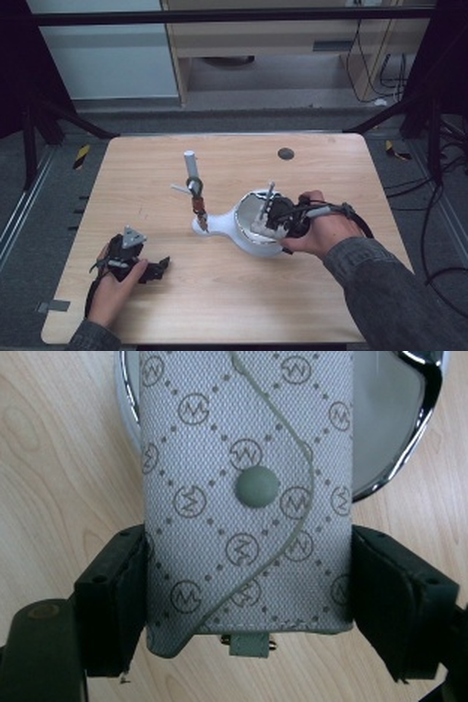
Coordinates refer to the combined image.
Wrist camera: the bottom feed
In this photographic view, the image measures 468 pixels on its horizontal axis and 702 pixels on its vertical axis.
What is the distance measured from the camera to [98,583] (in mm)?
63

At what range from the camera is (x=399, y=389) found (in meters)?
0.14

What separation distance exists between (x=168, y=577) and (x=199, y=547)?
0.037ft

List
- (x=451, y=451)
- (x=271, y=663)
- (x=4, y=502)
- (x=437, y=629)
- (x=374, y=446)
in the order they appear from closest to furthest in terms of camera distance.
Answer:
(x=437, y=629) < (x=374, y=446) < (x=4, y=502) < (x=271, y=663) < (x=451, y=451)

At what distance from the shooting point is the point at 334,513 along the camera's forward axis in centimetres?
8.2

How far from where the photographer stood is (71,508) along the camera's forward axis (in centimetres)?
18.7

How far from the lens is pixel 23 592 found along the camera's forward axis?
185mm

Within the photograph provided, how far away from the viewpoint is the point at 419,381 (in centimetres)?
12.3

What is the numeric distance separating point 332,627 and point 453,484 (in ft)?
0.91

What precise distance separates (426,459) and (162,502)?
27.5cm

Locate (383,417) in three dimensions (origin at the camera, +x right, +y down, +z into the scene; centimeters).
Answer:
(6.5, -4.8, 14.5)

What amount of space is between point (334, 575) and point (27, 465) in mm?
175

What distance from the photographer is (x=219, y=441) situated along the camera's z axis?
77 millimetres

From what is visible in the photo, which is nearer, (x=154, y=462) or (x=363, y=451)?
(x=154, y=462)

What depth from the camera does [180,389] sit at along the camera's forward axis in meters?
0.08

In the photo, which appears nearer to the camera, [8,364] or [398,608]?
[398,608]

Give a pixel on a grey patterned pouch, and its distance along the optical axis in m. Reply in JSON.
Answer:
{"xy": [247, 487], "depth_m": 0.077}

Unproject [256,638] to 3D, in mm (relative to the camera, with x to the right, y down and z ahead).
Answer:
(6, 30, 86)
